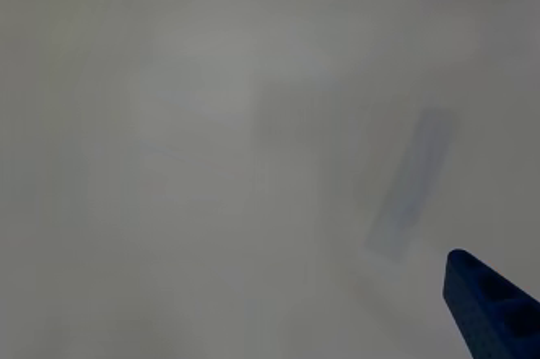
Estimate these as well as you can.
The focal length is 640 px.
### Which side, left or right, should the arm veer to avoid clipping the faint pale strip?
left

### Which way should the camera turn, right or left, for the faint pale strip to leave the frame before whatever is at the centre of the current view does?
left

